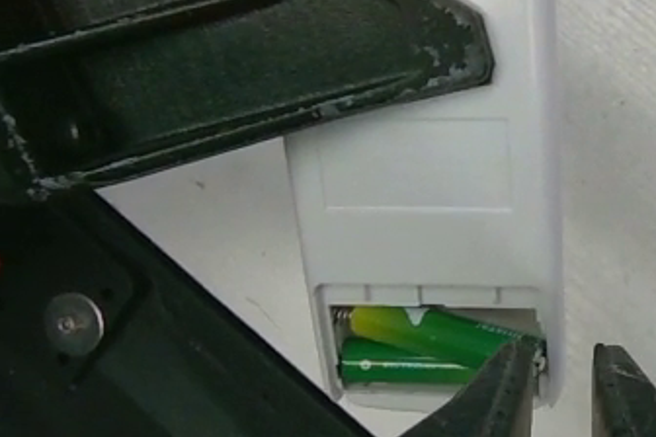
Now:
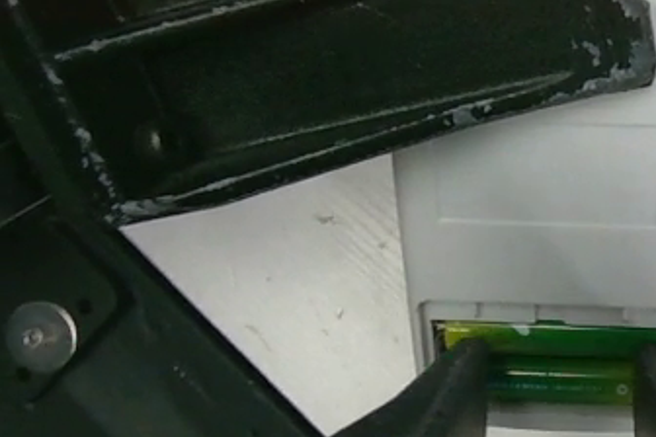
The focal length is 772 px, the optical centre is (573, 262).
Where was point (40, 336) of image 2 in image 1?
[71, 323]
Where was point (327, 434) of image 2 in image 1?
[328, 392]
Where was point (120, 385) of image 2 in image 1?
[146, 362]
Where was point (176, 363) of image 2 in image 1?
[192, 339]
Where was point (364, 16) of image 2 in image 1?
moved
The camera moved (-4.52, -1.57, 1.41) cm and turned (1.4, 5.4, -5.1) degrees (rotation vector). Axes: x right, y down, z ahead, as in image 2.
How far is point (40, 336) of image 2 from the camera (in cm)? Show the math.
Match in image 1: (71, 323)
Lens distortion: too large to triangulate
Depth ≈ 31.4 cm
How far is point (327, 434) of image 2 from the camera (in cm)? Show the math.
Match in image 1: (328, 392)
Lens distortion: small
Without the rotation = (328, 392) rotated by (-1.4, -5.4, 5.1) degrees = (232, 390)
Shift in x = 232 − 327 = -95 px
Pixels from centre = 232 − 573 = -341 px
Depth = (focal length × move right − pixels from centre × move ahead) / shift = (772 × (-4.52) − (-341) × 1.41) / (-95) = (-3489.44 − (-480.81)) / (-95) = -3008.63 / (-95) = 31.7 cm
